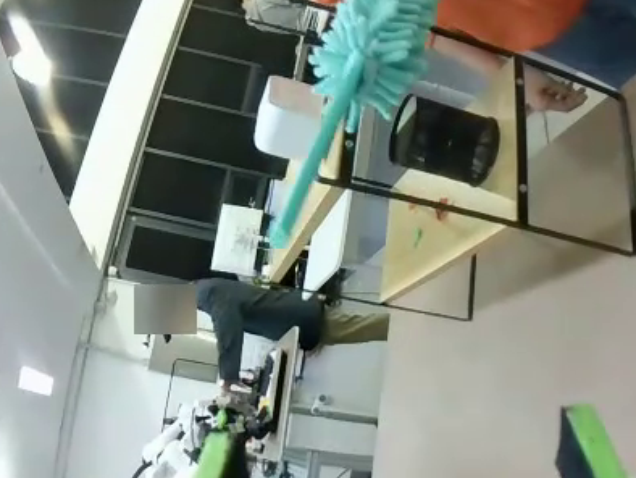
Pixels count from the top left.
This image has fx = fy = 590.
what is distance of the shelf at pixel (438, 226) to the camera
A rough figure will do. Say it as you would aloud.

Seventy-two centimetres.

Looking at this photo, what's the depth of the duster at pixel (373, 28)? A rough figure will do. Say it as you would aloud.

Forty centimetres.

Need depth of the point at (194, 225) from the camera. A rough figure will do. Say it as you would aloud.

Five hundred seventy-one centimetres.

